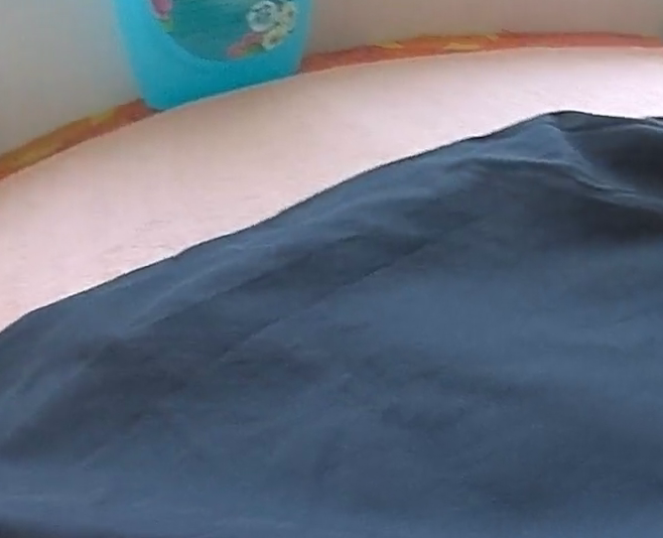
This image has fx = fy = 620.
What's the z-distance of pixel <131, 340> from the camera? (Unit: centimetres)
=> Approx. 22.4 cm
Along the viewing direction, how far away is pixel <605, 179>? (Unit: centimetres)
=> Approx. 28.7 cm
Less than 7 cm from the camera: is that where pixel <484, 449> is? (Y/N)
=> N
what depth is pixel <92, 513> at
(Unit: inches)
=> Approx. 6.5 in
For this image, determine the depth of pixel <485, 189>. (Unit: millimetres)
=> Approx. 279 mm
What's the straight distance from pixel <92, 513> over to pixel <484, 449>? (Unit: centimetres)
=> Approx. 12.1 cm
